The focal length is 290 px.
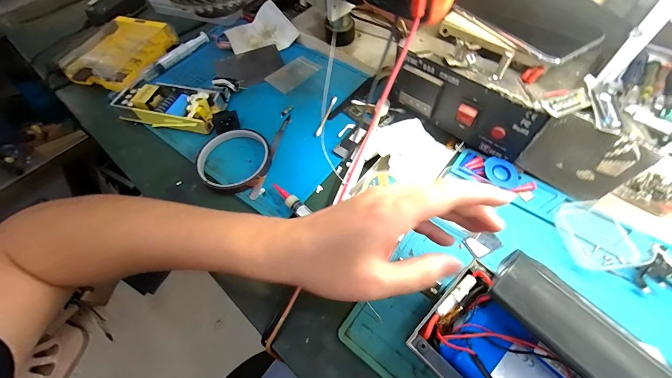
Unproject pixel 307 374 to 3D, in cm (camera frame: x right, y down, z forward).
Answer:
(-2.3, 14.7, 22.7)

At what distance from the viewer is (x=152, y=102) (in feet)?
1.228

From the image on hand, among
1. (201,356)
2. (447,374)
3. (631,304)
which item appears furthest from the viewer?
(201,356)

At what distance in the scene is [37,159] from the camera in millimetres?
675

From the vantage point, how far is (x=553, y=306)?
150 mm

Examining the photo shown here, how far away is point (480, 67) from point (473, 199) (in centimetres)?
17.2

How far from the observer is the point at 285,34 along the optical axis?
0.454 metres

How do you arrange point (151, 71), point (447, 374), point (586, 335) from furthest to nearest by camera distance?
point (151, 71) → point (447, 374) → point (586, 335)

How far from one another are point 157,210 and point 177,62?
1.082 feet

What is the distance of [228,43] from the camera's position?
44.7 cm

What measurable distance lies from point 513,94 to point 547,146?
0.066m

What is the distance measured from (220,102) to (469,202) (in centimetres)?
33.9

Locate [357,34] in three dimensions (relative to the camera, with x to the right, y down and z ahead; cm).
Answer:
(3.3, -23.5, 43.5)

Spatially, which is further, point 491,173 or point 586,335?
point 491,173

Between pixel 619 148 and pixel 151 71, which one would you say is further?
pixel 151 71

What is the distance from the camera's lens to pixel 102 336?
94.5 centimetres

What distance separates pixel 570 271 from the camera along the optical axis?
0.264 m

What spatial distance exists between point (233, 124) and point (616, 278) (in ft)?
1.400

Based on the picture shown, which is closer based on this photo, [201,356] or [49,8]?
[49,8]

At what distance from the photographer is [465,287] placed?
0.205 meters

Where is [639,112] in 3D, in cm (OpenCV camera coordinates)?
(37.2, -9.4, 34.9)

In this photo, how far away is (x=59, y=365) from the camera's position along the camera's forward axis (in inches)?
34.74

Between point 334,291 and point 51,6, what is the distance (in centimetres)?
79.6
